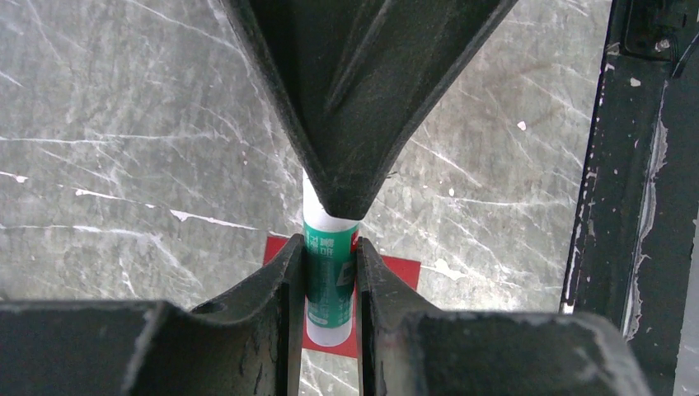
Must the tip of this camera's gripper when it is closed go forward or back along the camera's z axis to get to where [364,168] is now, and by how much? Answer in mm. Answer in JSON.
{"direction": "back", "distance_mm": 51}

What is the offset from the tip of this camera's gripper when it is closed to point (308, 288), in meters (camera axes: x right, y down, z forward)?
(-0.009, 0.016, -0.015)

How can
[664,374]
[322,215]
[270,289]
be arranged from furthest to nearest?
[664,374], [322,215], [270,289]

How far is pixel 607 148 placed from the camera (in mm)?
380

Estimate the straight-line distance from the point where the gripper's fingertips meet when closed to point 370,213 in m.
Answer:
0.237

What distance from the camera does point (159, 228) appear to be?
0.392m

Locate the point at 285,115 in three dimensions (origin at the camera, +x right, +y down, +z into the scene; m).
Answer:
(-0.015, -0.020, 0.083)

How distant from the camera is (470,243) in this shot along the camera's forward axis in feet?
1.242

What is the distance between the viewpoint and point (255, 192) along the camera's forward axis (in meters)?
0.391

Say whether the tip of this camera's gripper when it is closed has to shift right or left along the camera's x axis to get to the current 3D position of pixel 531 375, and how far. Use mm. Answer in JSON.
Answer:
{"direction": "right", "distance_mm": 22}

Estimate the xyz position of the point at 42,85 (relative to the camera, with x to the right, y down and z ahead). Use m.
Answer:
(-0.357, -0.134, 0.410)

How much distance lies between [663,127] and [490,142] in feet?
0.602

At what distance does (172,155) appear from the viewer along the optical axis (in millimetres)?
398

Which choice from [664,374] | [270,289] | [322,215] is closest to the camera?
[270,289]

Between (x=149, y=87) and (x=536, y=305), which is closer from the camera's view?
(x=536, y=305)

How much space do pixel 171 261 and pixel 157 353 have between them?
0.395 metres

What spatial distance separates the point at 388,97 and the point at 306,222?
5.3 cm

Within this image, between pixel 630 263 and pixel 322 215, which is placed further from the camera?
pixel 630 263

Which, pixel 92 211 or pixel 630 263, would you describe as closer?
pixel 630 263

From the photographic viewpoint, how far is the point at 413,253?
1.246 ft

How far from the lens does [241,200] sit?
1.283 feet

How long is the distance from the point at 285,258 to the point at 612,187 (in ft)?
1.318

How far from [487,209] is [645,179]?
0.170m

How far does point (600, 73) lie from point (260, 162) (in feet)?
1.274

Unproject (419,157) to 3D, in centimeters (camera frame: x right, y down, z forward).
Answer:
(7.8, -4.6, 38.8)

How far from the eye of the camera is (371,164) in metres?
0.097

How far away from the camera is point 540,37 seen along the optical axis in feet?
1.292
